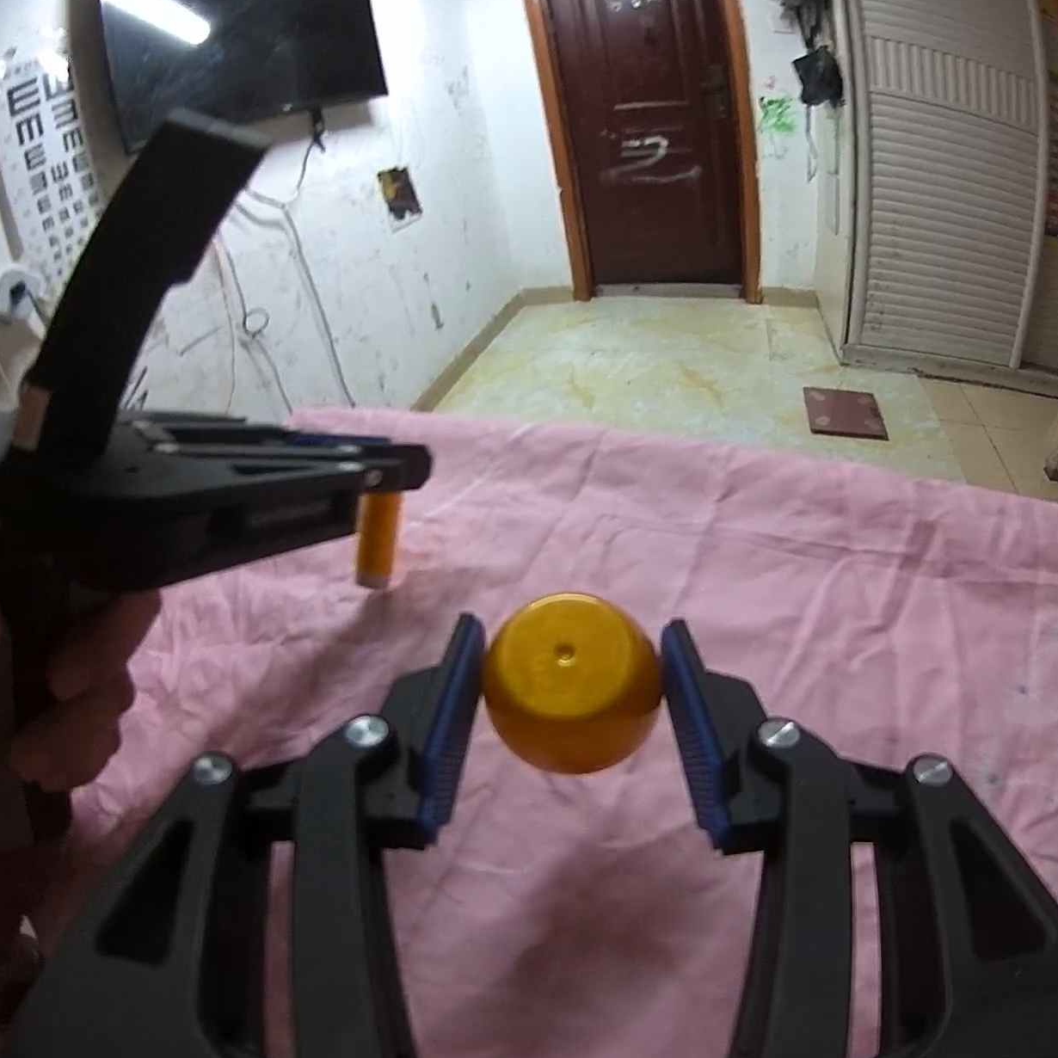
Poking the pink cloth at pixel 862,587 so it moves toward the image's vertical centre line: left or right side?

right

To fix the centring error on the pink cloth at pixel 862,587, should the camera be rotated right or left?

right

